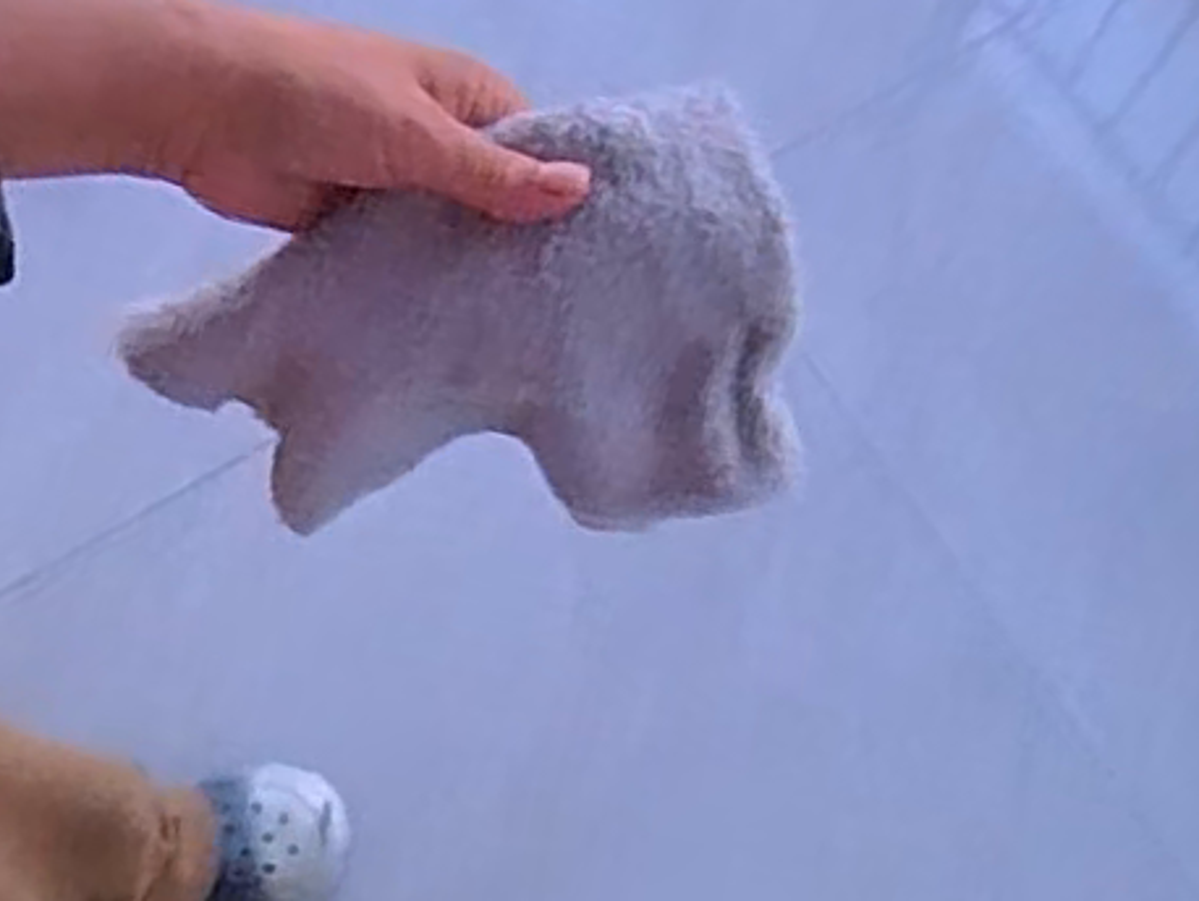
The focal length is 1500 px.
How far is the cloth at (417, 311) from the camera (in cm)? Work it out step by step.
Edge pixels: (125, 370), (796, 273)
Physical size ≈ 20.0 cm
Size in pixels = √((796 - 125)² + (370 - 273)²) = 678 px
Distance = focal length · physical size / size in pixels = 1500 · 20.0 / 678 = 44.2 cm
